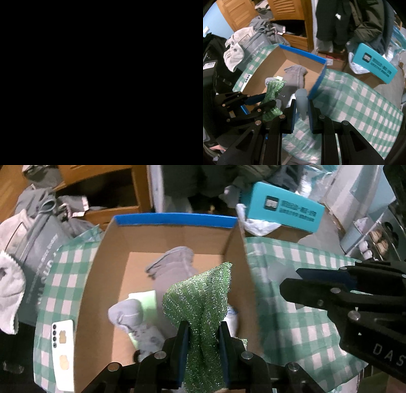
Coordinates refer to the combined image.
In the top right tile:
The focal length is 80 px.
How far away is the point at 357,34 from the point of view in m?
0.270

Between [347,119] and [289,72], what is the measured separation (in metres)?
0.294

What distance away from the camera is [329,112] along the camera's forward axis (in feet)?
0.838

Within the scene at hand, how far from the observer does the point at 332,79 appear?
313 millimetres

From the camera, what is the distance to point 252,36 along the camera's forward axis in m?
0.399

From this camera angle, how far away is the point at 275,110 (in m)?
0.157

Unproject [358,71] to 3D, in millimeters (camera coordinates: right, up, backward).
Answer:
(343, 65, -376)

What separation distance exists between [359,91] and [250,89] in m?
0.462

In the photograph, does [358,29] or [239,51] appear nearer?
[358,29]

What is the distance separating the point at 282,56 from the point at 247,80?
0.272 metres

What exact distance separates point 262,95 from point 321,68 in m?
0.223

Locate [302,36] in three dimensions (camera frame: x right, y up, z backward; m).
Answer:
(0.012, 0.583, -0.883)

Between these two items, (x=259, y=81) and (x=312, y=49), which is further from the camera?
(x=312, y=49)

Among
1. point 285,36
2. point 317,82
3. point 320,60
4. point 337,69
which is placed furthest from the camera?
point 285,36

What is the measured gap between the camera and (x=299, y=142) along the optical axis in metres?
0.228

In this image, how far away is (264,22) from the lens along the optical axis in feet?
1.828

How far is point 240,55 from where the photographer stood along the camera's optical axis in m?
0.364
